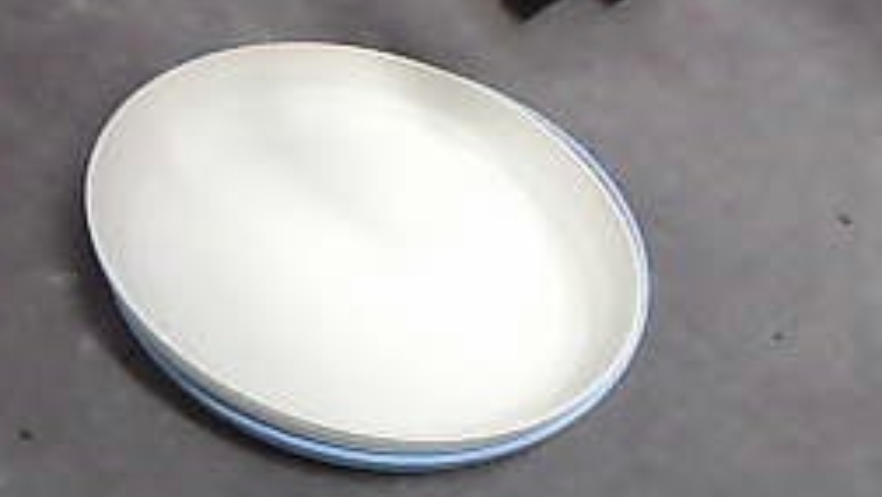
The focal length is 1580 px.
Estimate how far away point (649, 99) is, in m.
0.705
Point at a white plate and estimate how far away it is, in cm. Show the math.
Location: (344, 236)
Endpoints: (91, 159), (635, 341)
Apparent size = sqrt((635 - 91)^2 + (341 - 159)^2) = 574 px
Actual size: about 20.5 cm
Distance = focal length * actual size / apparent size = 1580 * 20.5 / 574 = 56.4 cm
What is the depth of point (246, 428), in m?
0.538
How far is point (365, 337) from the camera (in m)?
0.571
